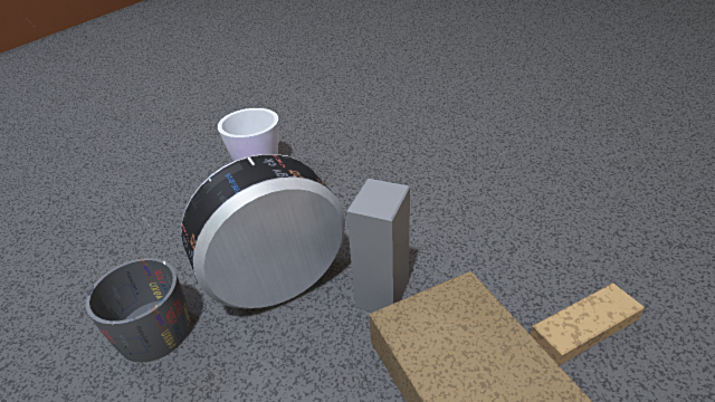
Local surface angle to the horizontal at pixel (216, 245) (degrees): 89°
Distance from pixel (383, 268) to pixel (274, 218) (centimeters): 6.1 cm
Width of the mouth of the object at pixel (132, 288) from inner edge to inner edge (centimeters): 4.1 cm
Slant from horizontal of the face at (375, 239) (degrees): 90°
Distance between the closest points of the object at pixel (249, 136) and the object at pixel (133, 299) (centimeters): 12.0 cm
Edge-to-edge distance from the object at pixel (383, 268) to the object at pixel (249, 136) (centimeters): 13.1 cm
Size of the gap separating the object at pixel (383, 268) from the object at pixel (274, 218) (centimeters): 1.4 cm
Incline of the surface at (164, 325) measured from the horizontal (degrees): 87°
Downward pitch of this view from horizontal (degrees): 38°
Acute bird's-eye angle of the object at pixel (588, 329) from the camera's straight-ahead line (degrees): 65°
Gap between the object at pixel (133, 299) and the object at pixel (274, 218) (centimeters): 0.9 cm
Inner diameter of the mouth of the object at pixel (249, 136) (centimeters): 4.1 cm
